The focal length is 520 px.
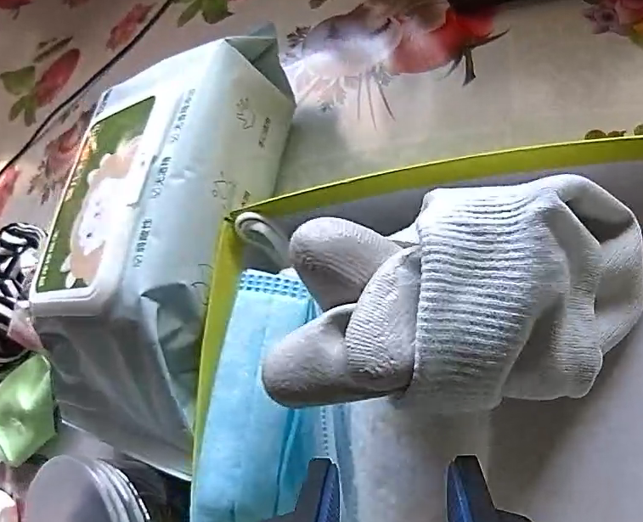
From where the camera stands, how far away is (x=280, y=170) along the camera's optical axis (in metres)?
0.234

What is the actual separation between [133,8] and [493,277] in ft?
1.450

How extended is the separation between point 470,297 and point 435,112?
4.76 inches

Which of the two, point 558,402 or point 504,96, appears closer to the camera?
point 558,402

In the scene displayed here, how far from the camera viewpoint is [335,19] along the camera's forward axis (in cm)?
26.0

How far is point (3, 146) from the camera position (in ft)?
1.500

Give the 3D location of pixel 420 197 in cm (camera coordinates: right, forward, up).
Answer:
(3.1, 16.2, 2.0)

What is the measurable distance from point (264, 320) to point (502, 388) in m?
0.079

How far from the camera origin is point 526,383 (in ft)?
0.368

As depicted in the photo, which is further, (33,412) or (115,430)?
(33,412)

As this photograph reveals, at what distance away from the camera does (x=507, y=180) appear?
0.149 m

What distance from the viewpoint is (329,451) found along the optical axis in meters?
0.150

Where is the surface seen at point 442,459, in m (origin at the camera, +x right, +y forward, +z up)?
(0.032, 0.129, -0.053)

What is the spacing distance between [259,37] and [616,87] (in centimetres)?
15.0

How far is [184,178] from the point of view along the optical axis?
17.7cm

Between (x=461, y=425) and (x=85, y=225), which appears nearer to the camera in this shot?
(x=461, y=425)

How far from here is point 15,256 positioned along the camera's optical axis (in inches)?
12.09

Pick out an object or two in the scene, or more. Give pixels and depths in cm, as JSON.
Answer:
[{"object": "white cloth", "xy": [397, 491], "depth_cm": 13.0}, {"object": "blue face mask", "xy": [252, 423], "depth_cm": 15.1}, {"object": "yellow-rimmed white tray", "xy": [558, 152], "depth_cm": 13.7}]
